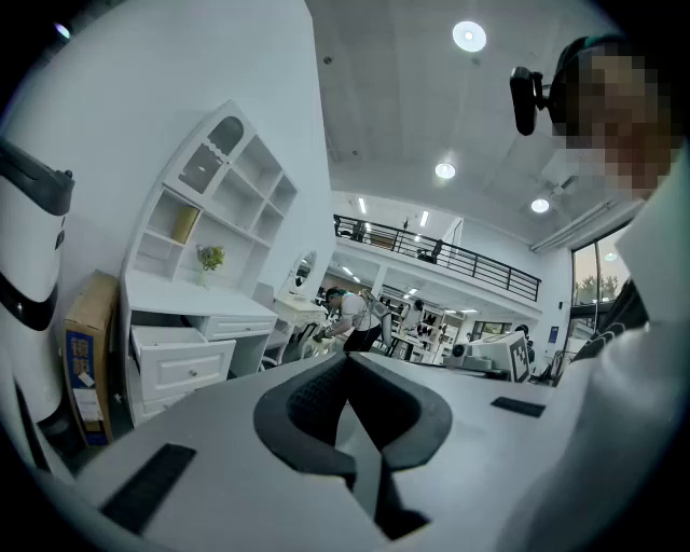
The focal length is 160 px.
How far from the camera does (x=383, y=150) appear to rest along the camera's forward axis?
4305 mm

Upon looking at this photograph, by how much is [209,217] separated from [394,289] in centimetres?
555.7

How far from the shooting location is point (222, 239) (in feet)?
4.00

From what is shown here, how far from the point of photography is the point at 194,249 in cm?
99.8

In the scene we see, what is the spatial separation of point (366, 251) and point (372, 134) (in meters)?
3.62

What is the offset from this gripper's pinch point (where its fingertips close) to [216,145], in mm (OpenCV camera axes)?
(-813, -858, 576)

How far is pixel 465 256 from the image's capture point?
431.5cm

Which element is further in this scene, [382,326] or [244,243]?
[382,326]

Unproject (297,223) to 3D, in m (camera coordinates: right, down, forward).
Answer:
(-0.651, -0.674, 2.068)

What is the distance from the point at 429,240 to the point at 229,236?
536.5 cm

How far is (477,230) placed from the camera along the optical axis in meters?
4.52

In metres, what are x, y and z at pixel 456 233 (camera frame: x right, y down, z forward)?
(3.823, -1.413, 4.914)

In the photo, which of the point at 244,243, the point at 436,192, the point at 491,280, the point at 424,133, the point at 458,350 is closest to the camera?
the point at 458,350

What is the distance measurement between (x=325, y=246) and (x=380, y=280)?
250.0 cm

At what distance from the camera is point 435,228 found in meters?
5.57

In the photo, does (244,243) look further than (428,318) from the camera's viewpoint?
No

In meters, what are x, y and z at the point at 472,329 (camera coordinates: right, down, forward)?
(4.876, 2.128, 5.160)

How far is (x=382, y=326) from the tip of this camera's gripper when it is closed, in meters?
2.16

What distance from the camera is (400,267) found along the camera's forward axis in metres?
4.80

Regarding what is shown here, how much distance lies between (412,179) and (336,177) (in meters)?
2.54

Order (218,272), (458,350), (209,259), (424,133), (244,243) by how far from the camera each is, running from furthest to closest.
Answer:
(424,133)
(244,243)
(218,272)
(209,259)
(458,350)

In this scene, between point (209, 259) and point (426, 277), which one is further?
point (426, 277)

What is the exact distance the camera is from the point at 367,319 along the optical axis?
2.10 meters

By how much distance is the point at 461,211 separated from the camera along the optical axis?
4258 millimetres

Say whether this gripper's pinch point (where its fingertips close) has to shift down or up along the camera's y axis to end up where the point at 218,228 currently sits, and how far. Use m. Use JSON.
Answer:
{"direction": "up", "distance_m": 0.446}

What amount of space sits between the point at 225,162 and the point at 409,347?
370.5cm

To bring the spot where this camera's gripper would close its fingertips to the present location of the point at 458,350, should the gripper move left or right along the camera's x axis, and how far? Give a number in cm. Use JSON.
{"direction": "right", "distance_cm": 14.6}
